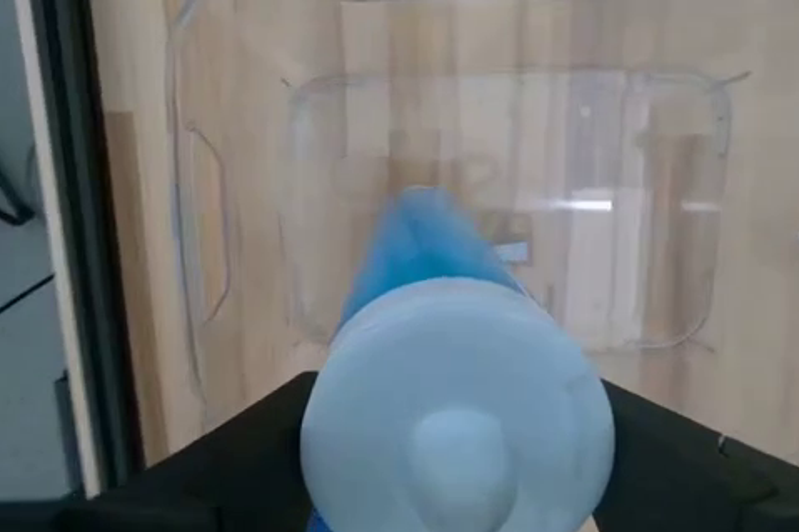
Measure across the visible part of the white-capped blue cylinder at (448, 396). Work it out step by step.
Physical size: about 4.6 cm
Opposite edges: (318, 510), (545, 313)
Size in the image = sqrt((545 - 318)^2 + (510 - 313)^2) = 301 px
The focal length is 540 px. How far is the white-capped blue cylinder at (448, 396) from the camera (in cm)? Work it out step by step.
Depth = focal length * physical size / size in the image = 540 * 4.6 / 301 = 8.3 cm
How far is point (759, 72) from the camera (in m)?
0.266
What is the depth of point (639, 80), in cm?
27.1
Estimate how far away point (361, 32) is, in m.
0.275
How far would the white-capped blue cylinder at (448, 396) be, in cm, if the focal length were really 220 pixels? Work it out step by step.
Depth = focal length * physical size / size in the image = 220 * 4.6 / 301 = 3.4 cm
